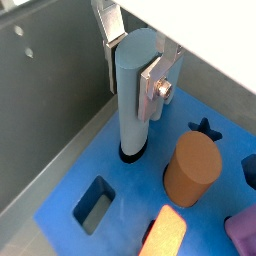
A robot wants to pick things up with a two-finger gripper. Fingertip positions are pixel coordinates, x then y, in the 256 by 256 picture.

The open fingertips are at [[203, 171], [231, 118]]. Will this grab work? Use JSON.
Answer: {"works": false, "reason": "finger_hits_object"}

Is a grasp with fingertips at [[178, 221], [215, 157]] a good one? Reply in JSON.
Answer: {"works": true}

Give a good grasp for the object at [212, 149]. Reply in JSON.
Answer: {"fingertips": [[163, 150], [215, 202]]}

